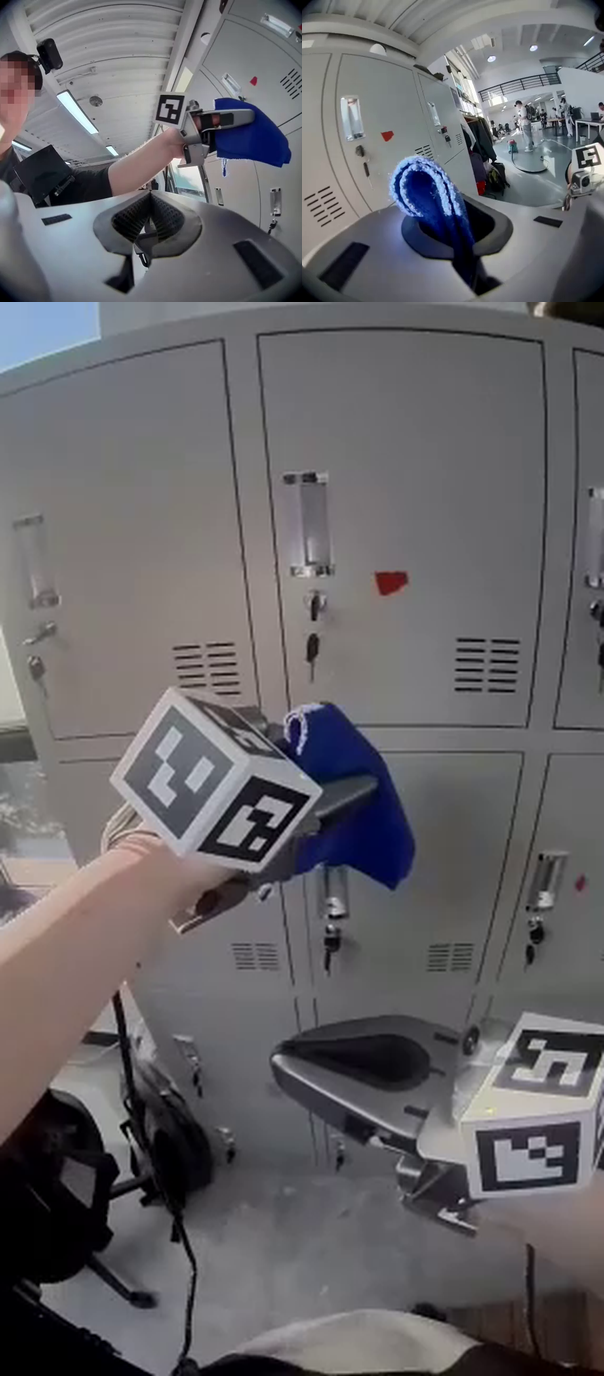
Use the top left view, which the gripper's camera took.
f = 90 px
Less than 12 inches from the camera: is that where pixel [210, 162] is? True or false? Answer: False
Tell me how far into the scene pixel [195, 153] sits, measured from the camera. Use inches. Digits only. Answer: 6.4
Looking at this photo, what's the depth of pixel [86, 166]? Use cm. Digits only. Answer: 407.7
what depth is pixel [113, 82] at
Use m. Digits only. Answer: 1.187
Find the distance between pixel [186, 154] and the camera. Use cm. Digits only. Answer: 17.6
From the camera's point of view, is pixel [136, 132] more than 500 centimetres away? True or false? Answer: False
